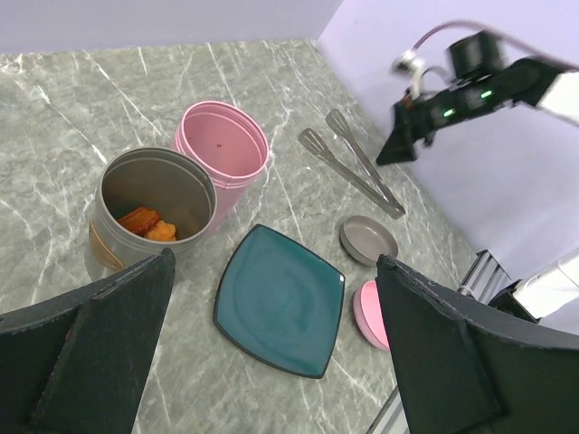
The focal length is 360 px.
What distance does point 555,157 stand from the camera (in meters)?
0.721

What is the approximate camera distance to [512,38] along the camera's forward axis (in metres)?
0.694

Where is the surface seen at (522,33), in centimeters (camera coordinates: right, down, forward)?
(45.7, -36.2, 68.3)

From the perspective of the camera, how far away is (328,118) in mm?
796

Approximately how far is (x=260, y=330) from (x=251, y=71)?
529mm

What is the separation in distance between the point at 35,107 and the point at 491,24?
0.821 meters

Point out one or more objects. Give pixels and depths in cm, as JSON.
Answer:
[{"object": "pink cup", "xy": [223, 149], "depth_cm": 47.8}, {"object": "grey cup", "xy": [149, 217], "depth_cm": 41.3}]

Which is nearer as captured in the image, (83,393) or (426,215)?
(83,393)

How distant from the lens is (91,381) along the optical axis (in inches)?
3.52

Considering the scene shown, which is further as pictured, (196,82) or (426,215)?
(426,215)

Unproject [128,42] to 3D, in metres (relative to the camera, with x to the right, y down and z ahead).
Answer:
(-0.268, -0.296, 0.585)

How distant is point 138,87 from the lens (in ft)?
1.847

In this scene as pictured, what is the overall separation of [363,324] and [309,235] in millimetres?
167

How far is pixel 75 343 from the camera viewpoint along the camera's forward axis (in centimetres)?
8.3

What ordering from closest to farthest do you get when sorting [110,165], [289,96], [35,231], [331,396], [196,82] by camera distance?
[110,165] → [35,231] → [331,396] → [196,82] → [289,96]

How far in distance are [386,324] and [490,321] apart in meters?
0.057

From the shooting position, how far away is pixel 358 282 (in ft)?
1.996

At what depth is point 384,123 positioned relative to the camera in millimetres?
933
